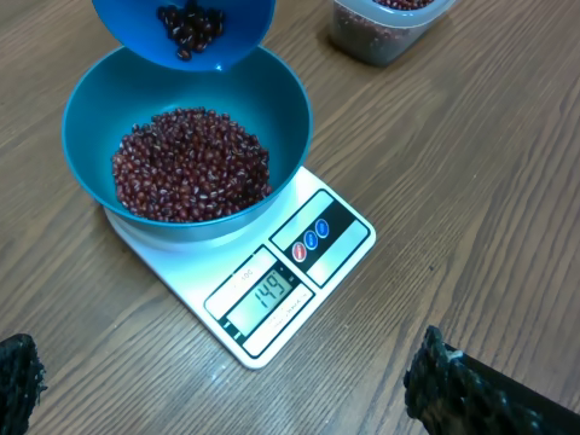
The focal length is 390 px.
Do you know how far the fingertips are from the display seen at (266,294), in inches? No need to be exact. 8 inches
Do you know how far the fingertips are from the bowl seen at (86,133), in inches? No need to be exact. 9 inches
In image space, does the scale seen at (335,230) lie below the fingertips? no
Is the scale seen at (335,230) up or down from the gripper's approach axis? down
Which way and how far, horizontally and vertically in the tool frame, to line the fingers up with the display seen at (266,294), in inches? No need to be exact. right 1 inch, down 4 inches
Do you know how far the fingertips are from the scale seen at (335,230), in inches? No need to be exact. 9 inches
